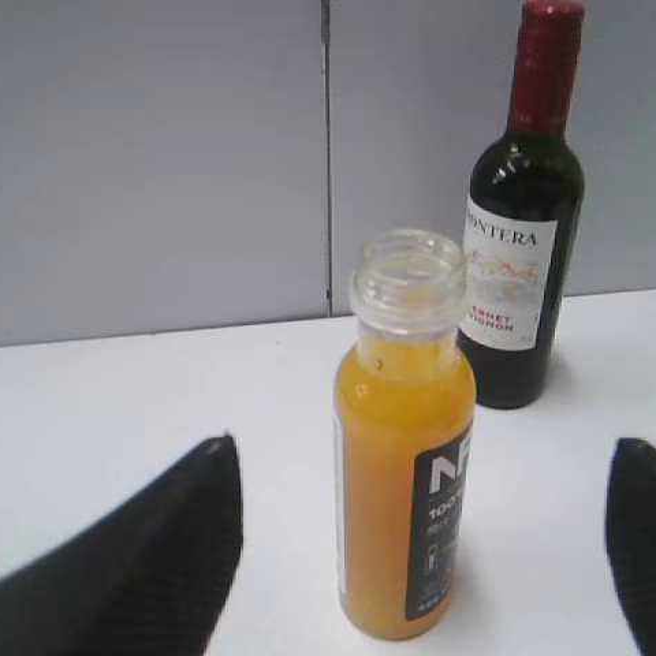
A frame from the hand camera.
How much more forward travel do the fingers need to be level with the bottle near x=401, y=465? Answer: ~8.2 centimetres.
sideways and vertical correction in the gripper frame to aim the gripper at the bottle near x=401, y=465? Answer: Left 0.6 centimetres; down 4.9 centimetres.
